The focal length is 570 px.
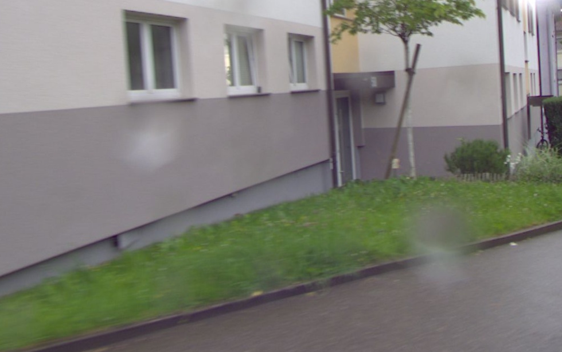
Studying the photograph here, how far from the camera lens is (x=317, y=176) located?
1183 centimetres

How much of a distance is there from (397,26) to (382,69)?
4.16 meters

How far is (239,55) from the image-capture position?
9.13 meters

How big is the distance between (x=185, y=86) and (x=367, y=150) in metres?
7.13

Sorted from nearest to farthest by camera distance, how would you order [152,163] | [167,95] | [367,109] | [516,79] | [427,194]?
[152,163] < [167,95] < [427,194] < [367,109] < [516,79]

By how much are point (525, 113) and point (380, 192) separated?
12.1 m

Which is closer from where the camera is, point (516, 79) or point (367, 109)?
point (367, 109)

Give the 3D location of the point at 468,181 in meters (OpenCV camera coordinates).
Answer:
(3.01, 0.09, 9.09)

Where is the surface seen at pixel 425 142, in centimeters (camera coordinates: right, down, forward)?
(343, -77, 1335)

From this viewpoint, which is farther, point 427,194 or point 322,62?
point 322,62

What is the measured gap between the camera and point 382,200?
7.84 m

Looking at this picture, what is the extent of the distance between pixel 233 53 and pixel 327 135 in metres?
3.52

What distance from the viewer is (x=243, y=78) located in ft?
31.2

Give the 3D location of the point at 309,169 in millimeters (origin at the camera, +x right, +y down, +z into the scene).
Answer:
(575, -145, 11491)

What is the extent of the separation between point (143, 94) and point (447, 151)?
822 cm

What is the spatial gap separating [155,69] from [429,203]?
13.1 feet

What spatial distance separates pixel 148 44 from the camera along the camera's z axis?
8205 mm

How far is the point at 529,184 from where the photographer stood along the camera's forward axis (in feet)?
28.9

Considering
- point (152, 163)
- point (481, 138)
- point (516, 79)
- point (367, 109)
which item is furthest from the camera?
point (516, 79)

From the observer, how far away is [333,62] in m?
12.2

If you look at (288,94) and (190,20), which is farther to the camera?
(288,94)

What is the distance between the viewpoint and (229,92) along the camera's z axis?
8.67 meters

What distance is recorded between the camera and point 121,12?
6.53 meters
